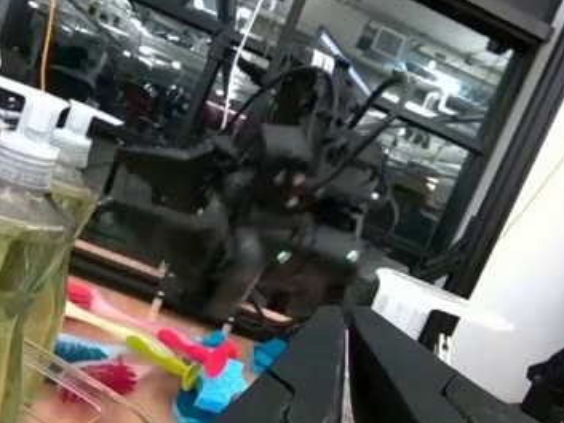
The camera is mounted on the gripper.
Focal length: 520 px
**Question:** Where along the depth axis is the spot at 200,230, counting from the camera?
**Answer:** 13.5 inches

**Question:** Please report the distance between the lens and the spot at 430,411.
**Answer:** 2.5 inches

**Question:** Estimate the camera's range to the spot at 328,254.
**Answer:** 16.5 inches

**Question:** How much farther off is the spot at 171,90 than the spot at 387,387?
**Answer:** 115.7 inches

